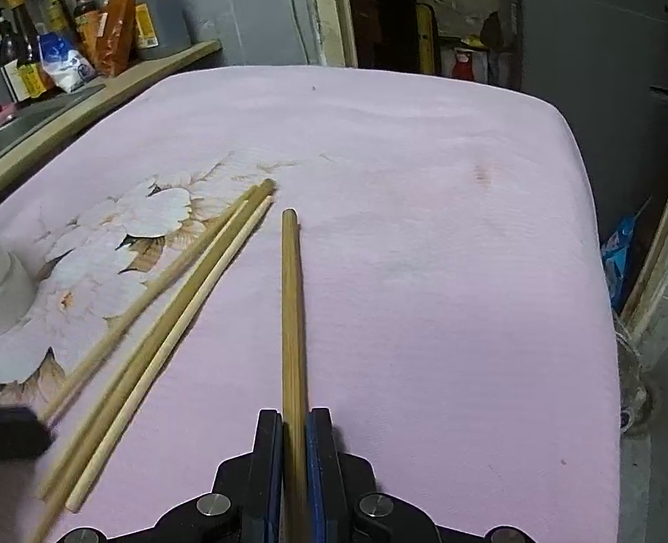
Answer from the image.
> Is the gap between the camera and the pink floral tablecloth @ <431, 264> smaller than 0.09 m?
No.
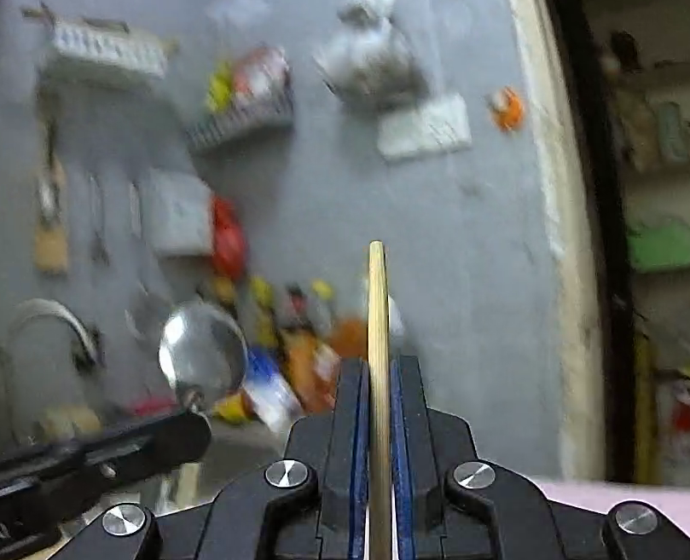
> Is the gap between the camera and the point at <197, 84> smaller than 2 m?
Yes.
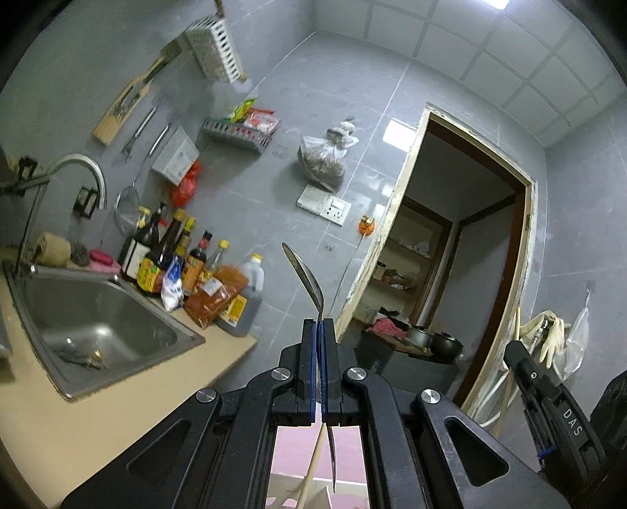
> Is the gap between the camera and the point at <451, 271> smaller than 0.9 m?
No.
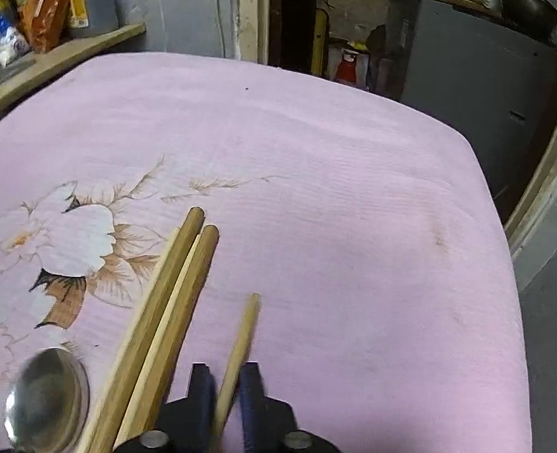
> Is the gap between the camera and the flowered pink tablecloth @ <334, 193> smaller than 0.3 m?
Yes.
